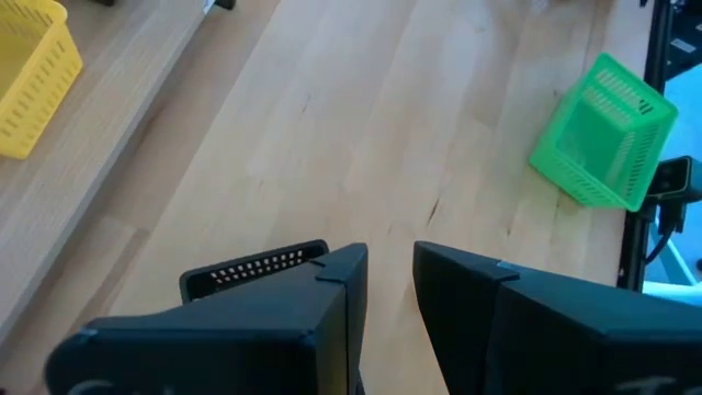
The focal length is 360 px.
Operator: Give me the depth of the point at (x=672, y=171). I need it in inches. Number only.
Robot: 16.1
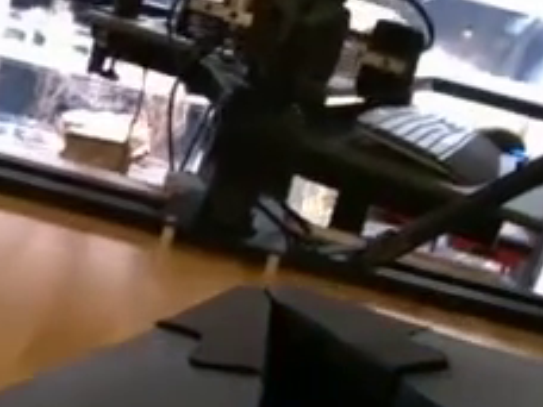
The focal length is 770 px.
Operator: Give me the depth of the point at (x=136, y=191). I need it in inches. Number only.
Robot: 32.6
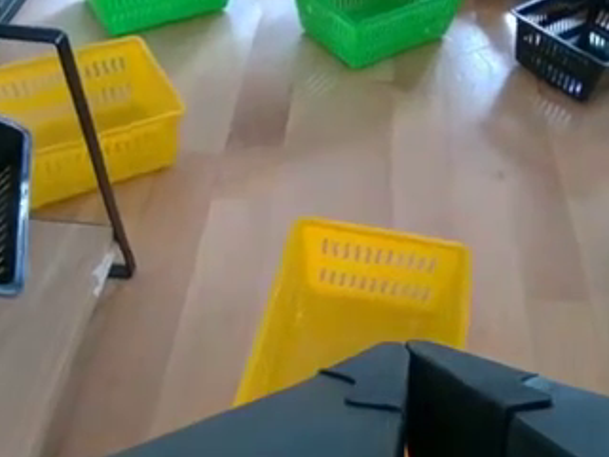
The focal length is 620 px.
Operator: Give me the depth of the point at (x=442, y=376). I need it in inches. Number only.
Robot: 3.3
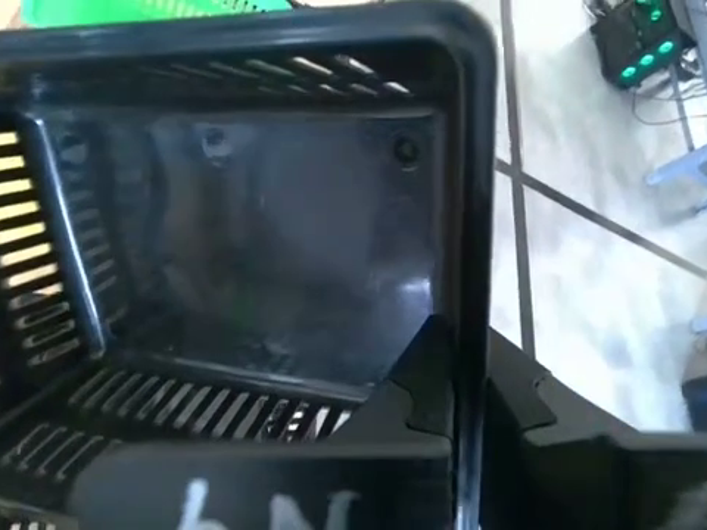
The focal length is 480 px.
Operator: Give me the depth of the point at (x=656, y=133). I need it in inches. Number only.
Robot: 120.2
